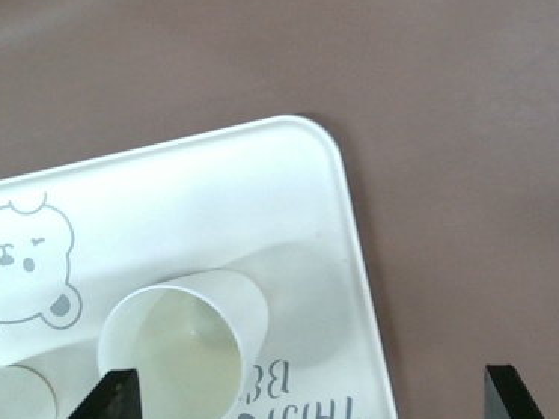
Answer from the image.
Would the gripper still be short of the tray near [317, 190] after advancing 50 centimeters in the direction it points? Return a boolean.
False
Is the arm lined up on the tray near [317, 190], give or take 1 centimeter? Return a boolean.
False
